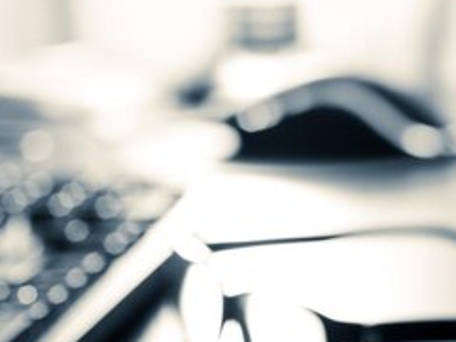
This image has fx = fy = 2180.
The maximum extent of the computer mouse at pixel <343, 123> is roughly 10.3 cm.
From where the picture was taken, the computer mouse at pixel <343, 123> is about 99.3 cm away.
